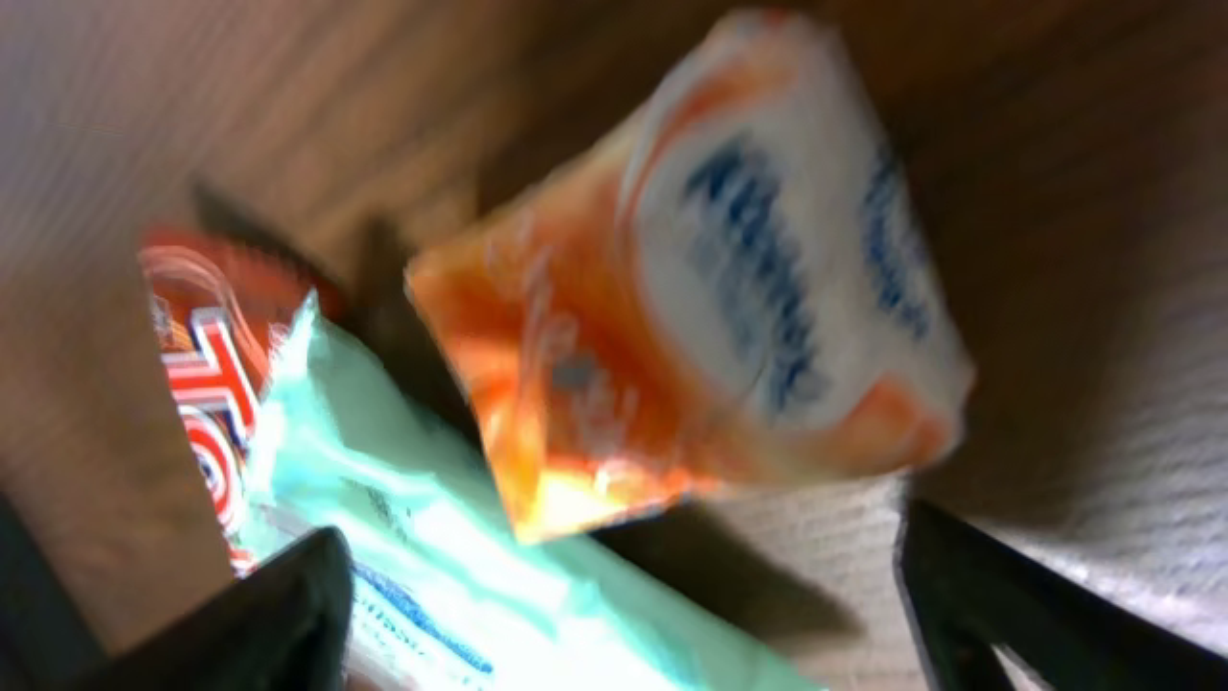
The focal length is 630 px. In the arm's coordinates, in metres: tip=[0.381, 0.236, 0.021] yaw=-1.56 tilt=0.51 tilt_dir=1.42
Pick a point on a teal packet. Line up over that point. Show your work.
Teal packet: at (488, 613)
Going straight down, the gripper lands at: (687, 474)
Error right in the picture ≈ -0.022 m
Error up in the picture ≈ -0.018 m
Picture right, in the arm's axes = (cos(yaw), sin(yaw)) = (cos(-1.56), sin(-1.56)) = (0.011, -1.000)
Picture up, in the arm's axes = (-sin(yaw), cos(yaw)) = (1.000, 0.011)
Move = error right * picture right + error up * picture up = -0.022 * (0.011, -1.000) + (-0.018) * (1.000, 0.011) = (-0.018, 0.022) m
Target = tip + move = (0.381, 0.236) + (-0.018, 0.022) = (0.363, 0.258) m
Distance to move = sqrt((-0.018)^2 + 0.022^2) = 0.028 m
Lined up to begin with (within 0.02 m)? 0.028 >= 0.02, so no
